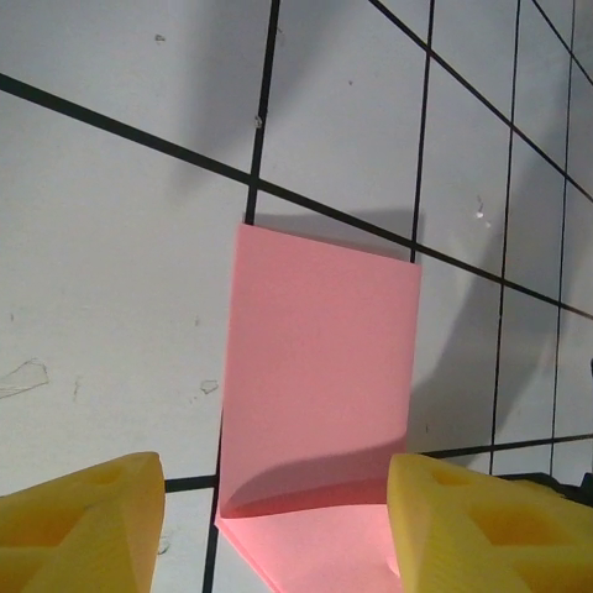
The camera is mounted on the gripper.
The left-right offset of the pink paper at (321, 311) with respect to the end effector is 2.0 cm to the right.
In the pointing direction, the distance still to close between the jaws and the pink paper is 9.9 cm.
